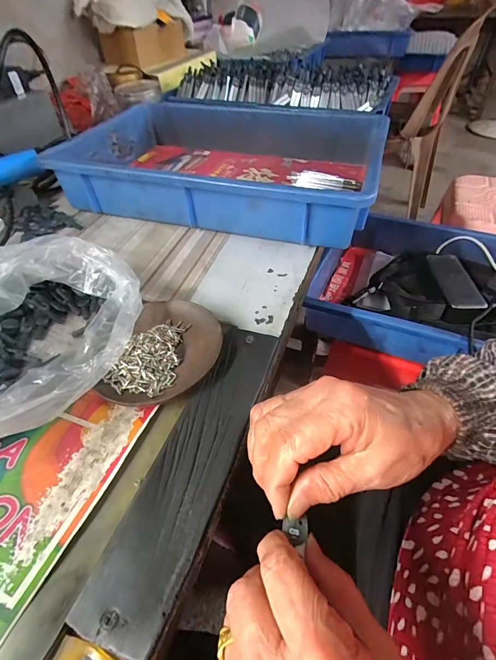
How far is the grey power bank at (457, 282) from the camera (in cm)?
55.7
